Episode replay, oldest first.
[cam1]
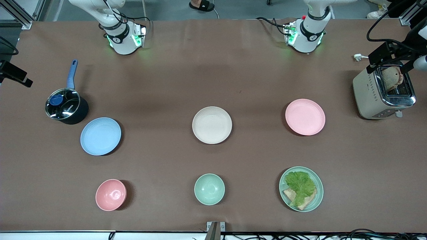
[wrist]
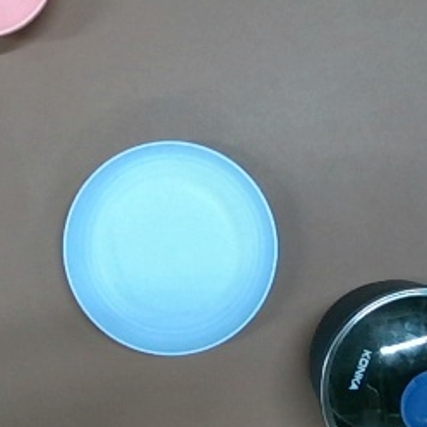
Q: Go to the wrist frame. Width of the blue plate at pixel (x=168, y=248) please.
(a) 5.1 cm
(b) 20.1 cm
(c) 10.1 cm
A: b
